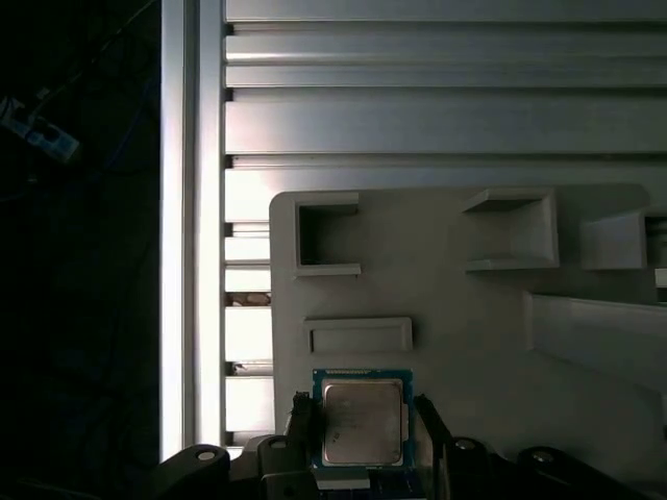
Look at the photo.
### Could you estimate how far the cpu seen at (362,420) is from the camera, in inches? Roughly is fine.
6

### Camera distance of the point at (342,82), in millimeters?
242

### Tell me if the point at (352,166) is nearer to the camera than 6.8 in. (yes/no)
No

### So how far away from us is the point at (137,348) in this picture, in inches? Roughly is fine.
42

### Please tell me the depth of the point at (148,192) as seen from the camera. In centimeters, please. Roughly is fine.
108

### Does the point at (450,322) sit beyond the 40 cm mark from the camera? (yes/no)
No

